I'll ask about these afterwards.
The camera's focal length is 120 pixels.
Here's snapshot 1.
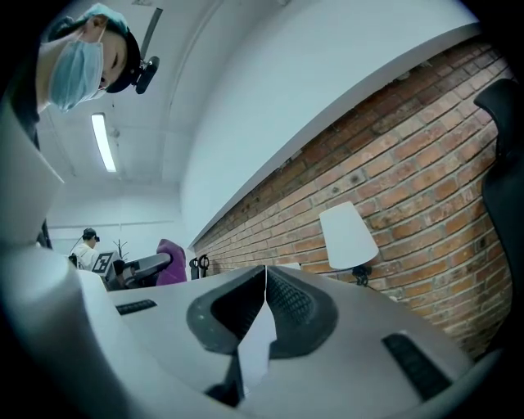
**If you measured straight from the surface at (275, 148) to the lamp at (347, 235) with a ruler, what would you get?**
About 1.4 feet

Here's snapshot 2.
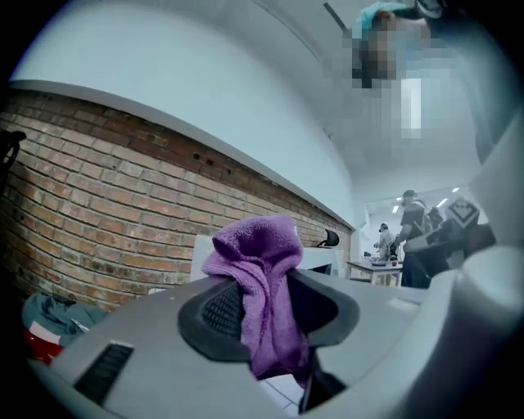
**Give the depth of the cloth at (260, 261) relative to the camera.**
About 0.3 feet

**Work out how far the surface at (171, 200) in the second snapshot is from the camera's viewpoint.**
About 1.5 feet

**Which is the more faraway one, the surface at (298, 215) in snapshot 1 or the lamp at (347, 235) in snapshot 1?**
The surface at (298, 215) in snapshot 1

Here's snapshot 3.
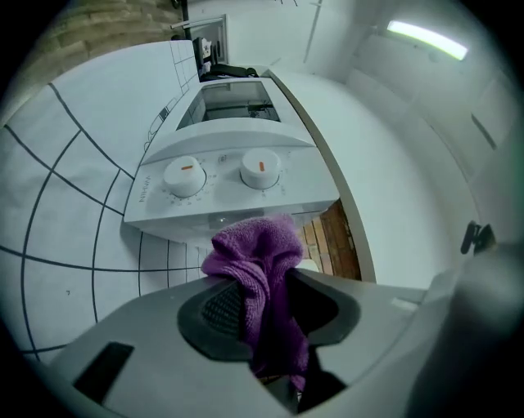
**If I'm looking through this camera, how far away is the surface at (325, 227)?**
About 2.0 feet

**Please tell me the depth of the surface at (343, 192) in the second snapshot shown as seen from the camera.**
About 6.1 feet

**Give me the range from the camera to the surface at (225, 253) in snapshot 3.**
About 0.3 feet

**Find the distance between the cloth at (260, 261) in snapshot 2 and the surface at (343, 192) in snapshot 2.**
About 7.3 feet

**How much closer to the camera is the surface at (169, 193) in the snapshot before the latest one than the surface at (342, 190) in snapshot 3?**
0.5 feet

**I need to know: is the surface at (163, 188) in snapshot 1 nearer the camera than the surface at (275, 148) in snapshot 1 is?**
No

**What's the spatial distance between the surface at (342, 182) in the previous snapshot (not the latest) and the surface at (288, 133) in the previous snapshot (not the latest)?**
About 5.0 feet

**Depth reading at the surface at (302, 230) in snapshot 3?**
About 2.0 feet

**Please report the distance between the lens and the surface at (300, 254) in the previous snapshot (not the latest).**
About 0.3 feet

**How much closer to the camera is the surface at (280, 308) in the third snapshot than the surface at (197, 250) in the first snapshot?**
7.0 feet

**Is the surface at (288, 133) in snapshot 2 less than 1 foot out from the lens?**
No

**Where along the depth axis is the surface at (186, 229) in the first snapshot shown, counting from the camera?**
About 7.2 feet

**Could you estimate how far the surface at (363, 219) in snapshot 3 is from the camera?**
About 1.7 feet

